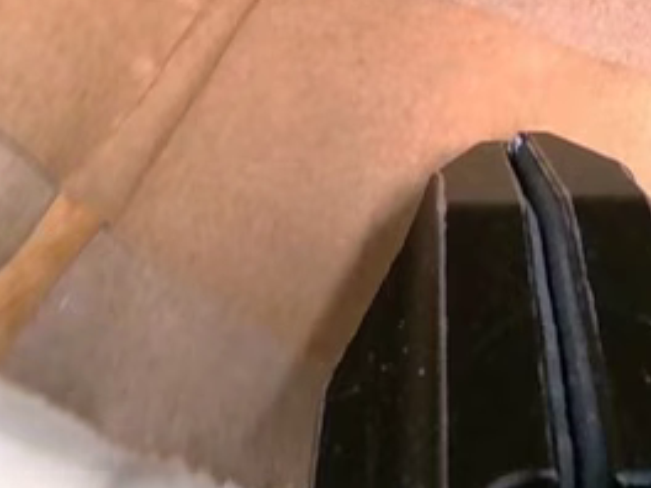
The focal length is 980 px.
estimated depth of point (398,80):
10.3 centimeters
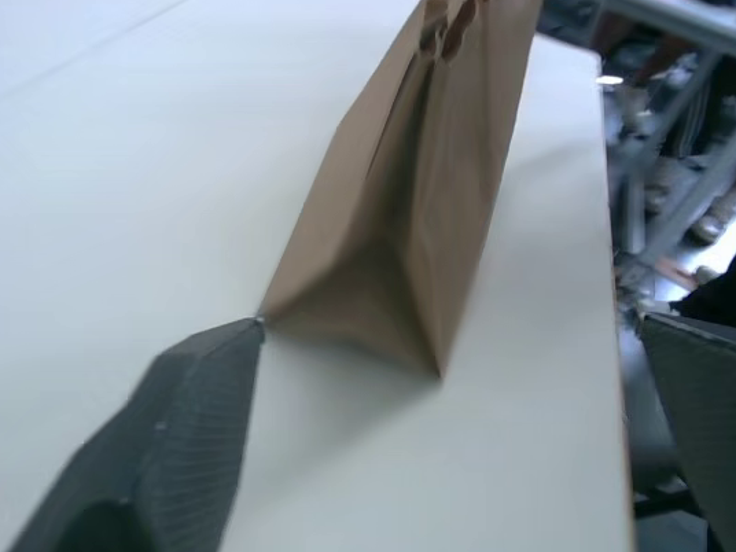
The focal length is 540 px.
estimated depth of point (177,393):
6.7 centimeters
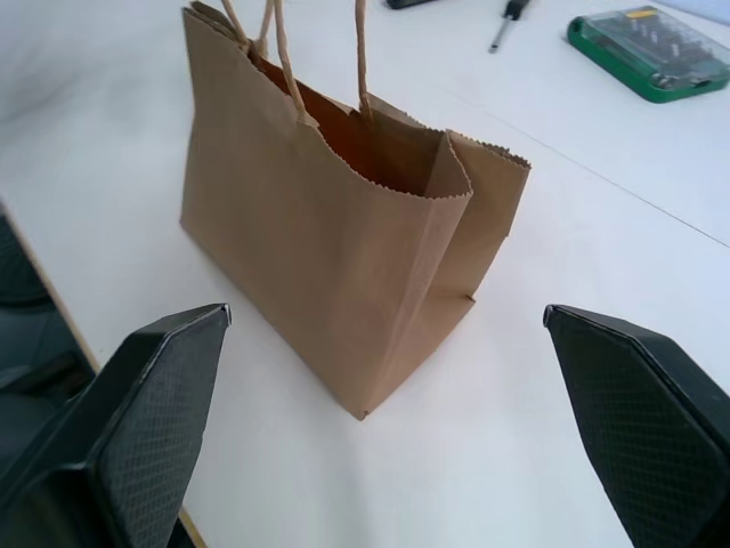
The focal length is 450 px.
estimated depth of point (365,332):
19.7 centimeters
